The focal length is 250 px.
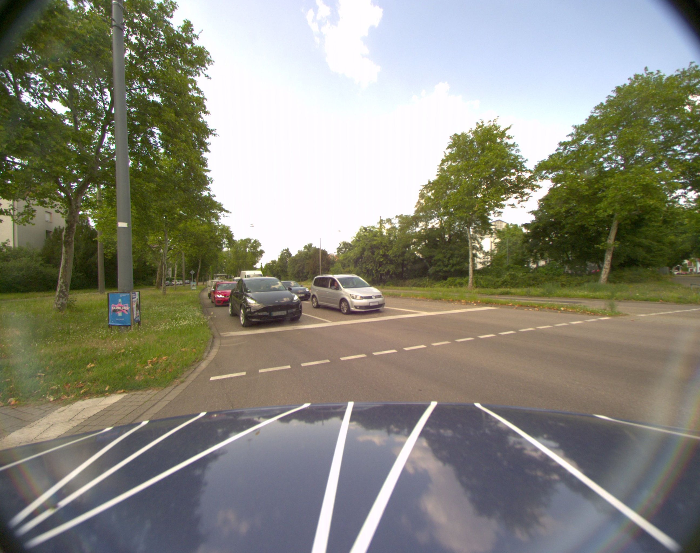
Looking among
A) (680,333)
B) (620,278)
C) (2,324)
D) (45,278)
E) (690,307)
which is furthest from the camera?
(45,278)

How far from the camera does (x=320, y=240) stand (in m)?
62.1

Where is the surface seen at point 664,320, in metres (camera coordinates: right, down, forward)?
(10.37, 1.36, 8.14)

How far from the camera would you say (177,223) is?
21.3 metres

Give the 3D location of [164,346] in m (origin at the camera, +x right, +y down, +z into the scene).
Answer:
(-4.15, 1.50, 5.45)

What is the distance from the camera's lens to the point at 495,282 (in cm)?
2414

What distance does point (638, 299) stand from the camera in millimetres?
13043

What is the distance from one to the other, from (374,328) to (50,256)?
47.0 metres

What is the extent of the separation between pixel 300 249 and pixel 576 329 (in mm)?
72991

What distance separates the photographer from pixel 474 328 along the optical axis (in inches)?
287

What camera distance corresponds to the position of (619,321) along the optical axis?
768 cm

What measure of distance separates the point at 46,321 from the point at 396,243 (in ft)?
89.6

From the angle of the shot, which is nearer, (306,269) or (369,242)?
(369,242)

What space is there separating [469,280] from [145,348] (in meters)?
26.1

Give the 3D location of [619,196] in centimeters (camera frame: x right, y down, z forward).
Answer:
(1488, -455, 1362)

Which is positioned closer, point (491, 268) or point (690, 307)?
point (690, 307)

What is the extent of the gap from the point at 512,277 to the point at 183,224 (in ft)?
105

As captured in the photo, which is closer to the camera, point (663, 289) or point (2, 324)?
point (2, 324)

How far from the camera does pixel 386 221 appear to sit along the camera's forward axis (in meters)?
36.3

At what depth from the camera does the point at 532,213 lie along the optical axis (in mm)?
28514

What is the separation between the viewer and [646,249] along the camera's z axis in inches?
999

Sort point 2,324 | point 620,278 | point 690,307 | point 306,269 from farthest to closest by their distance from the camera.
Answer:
1. point 306,269
2. point 620,278
3. point 690,307
4. point 2,324

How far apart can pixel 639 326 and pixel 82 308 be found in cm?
2206
